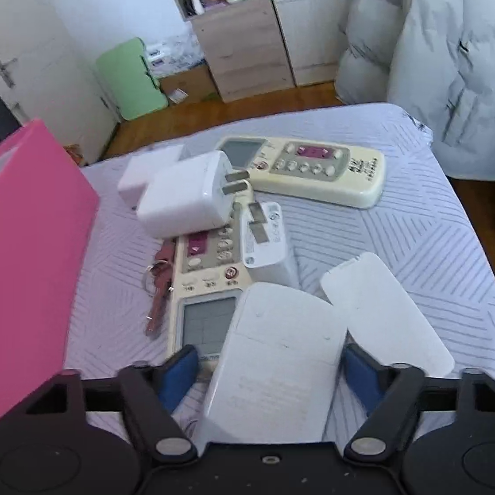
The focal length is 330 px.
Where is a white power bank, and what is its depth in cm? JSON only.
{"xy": [271, 390], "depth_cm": 13.4}
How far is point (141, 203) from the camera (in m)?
0.197
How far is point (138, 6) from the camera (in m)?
1.457
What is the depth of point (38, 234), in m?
0.201
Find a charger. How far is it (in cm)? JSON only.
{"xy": [190, 196], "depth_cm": 18.7}
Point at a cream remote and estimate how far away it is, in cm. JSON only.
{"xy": [342, 174], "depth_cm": 21.2}
